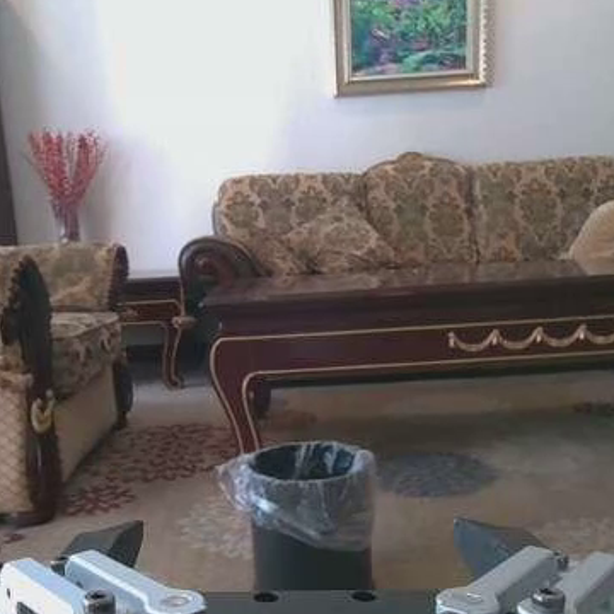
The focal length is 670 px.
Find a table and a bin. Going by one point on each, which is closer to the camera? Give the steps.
Table: pixel (519, 309), depth ~ 168.4 cm
Bin: pixel (306, 512), depth ~ 109.9 cm
Depths: 109.9 < 168.4
Closer to the camera: bin
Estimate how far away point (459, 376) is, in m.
2.917
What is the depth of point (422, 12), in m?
3.461
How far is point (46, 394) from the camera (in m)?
1.654
